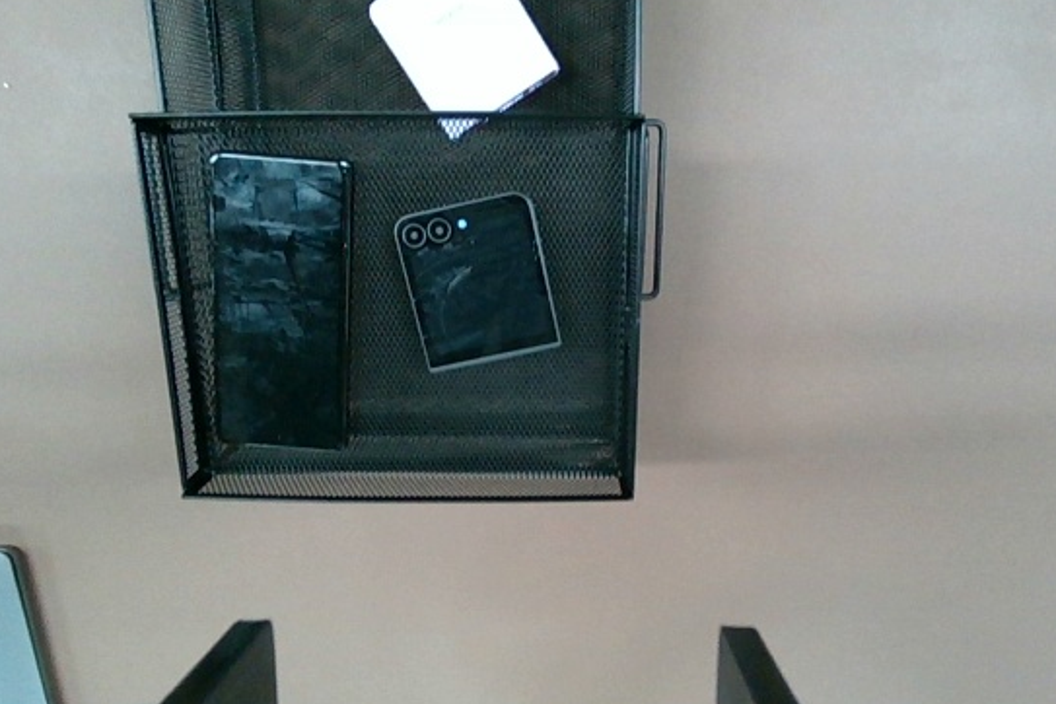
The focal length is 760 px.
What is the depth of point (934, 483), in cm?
56.6
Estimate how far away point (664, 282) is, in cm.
52.9
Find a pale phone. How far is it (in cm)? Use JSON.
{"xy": [465, 20], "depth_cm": 48.1}
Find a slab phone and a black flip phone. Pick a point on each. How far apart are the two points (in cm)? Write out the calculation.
Slab phone: at (279, 302), depth ~ 39.5 cm
Black flip phone: at (479, 281), depth ~ 38.9 cm
Offset in the image plane ~ 10.7 cm
Depth offset = 39.5 - 38.9 = 0.6 cm
Straight-line distance = sqrt(offset in the image plane**2 + depth offset**2) = sqrt(10.7**2 + 0.6**2) = 10.7 cm
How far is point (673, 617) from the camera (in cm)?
59.6
